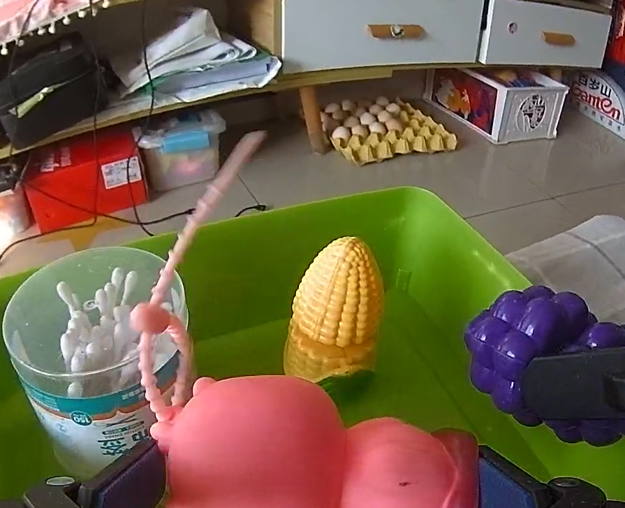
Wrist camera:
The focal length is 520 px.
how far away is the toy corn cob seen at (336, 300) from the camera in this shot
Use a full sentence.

The image puts the toy corn cob seen at (336, 300) at a depth of 190 millimeters.

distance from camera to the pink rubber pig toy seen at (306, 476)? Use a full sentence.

The camera's distance to the pink rubber pig toy seen at (306, 476) comes out to 125 millimeters.

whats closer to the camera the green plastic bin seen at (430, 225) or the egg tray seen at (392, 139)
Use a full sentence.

Comparing the green plastic bin seen at (430, 225) with the egg tray seen at (392, 139), the nearer to the camera is the green plastic bin.

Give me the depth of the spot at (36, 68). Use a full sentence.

From the lens, the spot at (36, 68) is about 747 millimeters away.

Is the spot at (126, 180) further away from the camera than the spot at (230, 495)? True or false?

true

